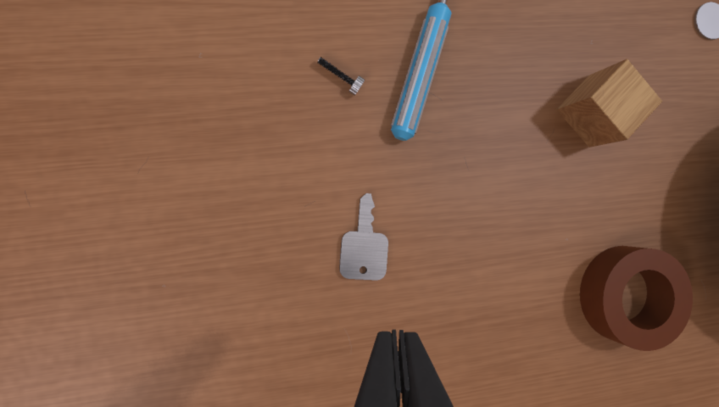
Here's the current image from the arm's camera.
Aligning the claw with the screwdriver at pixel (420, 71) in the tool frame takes 0.7in right and 2.5in up.
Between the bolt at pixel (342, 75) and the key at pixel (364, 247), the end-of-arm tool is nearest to the key.
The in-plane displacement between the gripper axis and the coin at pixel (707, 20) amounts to 7.6in right and 3.4in up.
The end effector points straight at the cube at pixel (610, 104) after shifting 4.4in right and 1.9in up.
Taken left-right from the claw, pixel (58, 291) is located 6.0in left.
